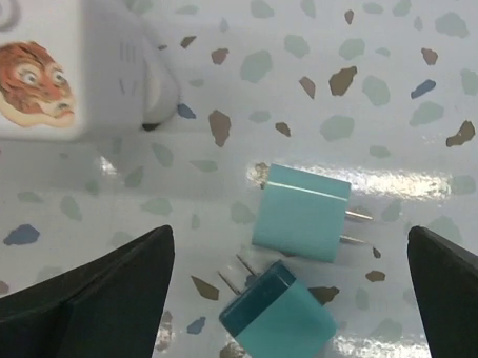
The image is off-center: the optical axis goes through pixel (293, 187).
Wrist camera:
Q1. Estimate the camera-relative 3D coordinates of the teal charger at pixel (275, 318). Units: m. Axes: x right, y down, z forward.
A1. (-0.009, 0.062, 0.197)

